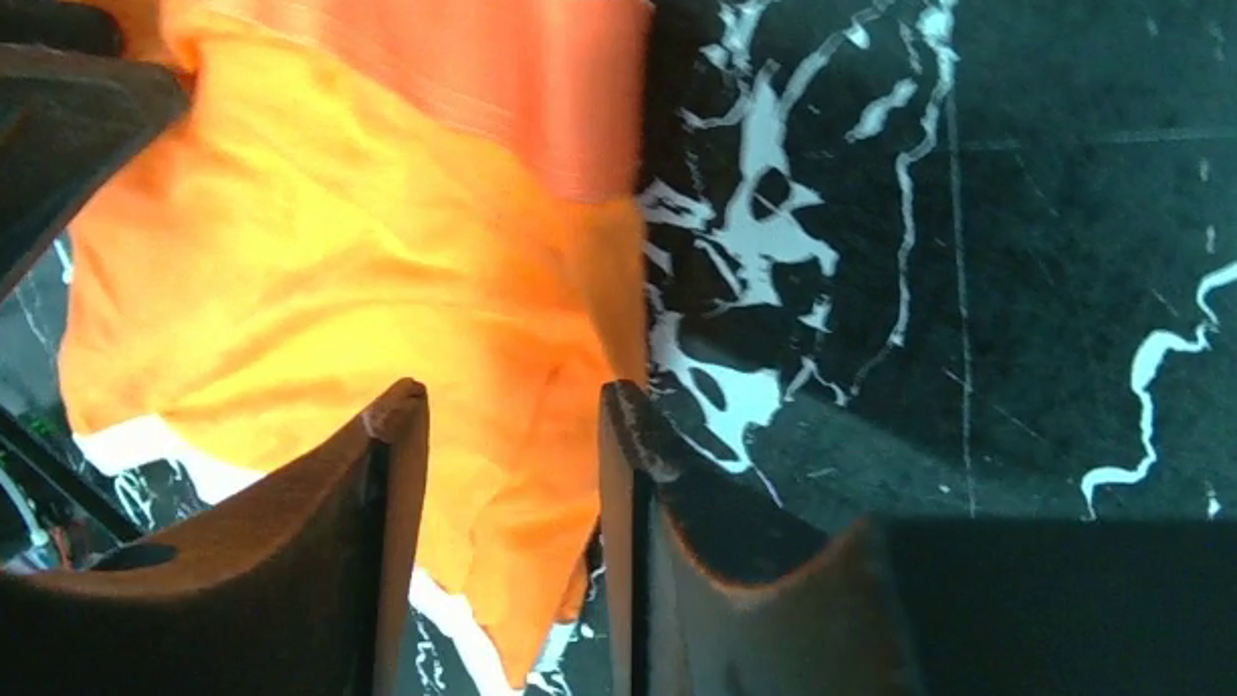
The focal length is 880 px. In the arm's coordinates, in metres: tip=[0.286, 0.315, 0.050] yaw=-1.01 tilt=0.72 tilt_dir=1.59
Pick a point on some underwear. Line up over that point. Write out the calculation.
Underwear: at (366, 233)
Going straight down, the gripper lands at: (585, 336)
Gap right in the picture ≈ -0.055 m
Gap up in the picture ≈ 0.006 m
Picture right, in the arm's axes = (cos(yaw), sin(yaw)) = (cos(-1.01), sin(-1.01)) = (0.532, -0.847)
Picture up, in the arm's axes = (-sin(yaw), cos(yaw)) = (0.847, 0.532)
Move = gap right * picture right + gap up * picture up = -0.055 * (0.532, -0.847) + 0.006 * (0.847, 0.532) = (-0.024, 0.050) m
Goal = tip + move = (0.286, 0.315) + (-0.024, 0.050) = (0.262, 0.365) m
Distance to move = sqrt((-0.024)^2 + 0.050^2) = 0.055 m
Lined up already (within 0.02 m)? 0.055 >= 0.02, so no
